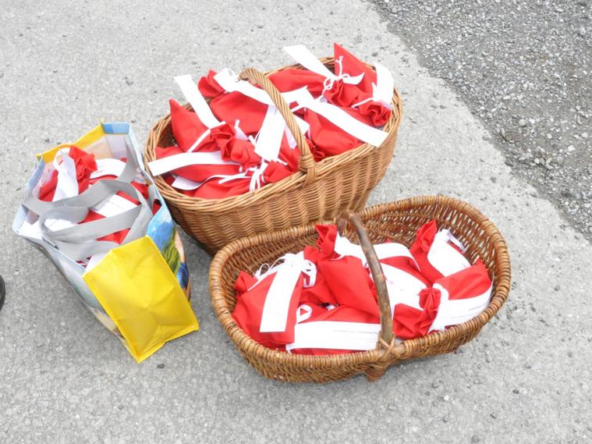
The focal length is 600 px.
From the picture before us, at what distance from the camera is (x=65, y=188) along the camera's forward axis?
171 cm

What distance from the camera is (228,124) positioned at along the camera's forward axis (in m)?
1.87

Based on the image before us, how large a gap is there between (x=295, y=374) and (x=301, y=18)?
196 centimetres

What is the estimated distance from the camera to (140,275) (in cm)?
161

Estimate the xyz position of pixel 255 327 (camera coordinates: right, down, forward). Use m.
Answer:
(-0.11, 0.29, 1.64)

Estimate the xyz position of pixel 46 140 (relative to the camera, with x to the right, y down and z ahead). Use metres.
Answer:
(-1.04, -0.34, 2.50)

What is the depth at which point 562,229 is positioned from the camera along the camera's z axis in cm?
213

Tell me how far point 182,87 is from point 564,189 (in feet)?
4.77

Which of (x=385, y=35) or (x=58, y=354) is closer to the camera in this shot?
(x=58, y=354)

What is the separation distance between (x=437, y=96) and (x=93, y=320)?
167cm

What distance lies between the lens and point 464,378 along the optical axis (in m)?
1.77

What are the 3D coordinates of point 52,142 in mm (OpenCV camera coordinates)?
(-1011, -331, 2498)

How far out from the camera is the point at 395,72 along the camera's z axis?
2.69 meters

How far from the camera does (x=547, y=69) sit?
267cm

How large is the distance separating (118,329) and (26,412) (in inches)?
13.8

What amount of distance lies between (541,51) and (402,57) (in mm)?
648

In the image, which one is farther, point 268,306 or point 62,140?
point 62,140

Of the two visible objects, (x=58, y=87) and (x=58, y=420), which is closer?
(x=58, y=420)

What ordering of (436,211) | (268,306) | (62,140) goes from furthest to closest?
(62,140) → (436,211) → (268,306)

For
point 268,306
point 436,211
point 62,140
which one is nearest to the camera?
point 268,306

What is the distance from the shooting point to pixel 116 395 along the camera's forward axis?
1782 mm

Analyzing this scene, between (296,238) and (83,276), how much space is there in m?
0.67

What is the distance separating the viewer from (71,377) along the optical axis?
183 centimetres
